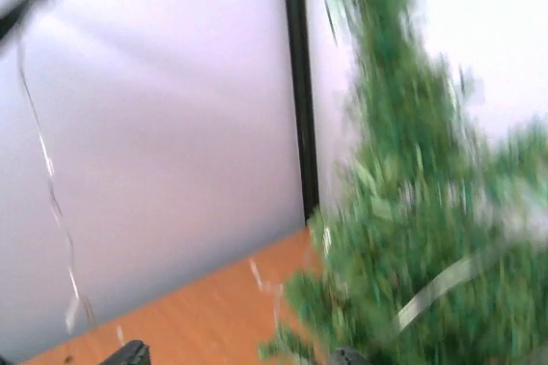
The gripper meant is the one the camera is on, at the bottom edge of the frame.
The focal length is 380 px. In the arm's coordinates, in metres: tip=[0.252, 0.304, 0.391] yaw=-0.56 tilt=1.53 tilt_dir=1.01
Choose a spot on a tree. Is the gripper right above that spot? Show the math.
Tree: at (430, 282)
Going straight down, the gripper lands: below the image
Error right in the image ≈ 0.083 m
Error up in the image ≈ 0.077 m
Image right, in the arm's axes = (cos(yaw), sin(yaw)) = (cos(-0.56), sin(-0.56)) = (0.847, -0.531)
Image up, in the arm's axes = (-sin(yaw), cos(yaw)) = (0.531, 0.847)
Move = error right × image right + error up × image up = 0.083 × (0.847, -0.531) + 0.077 × (0.531, 0.847) = (0.111, 0.021) m
Goal = tip + move = (0.252, 0.304) + (0.111, 0.021) = (0.363, 0.325) m
Distance to move = √(0.111² + 0.021²) = 0.113 m
Lined up (within 0.02 m)? 0.113 ≥ 0.02, so no
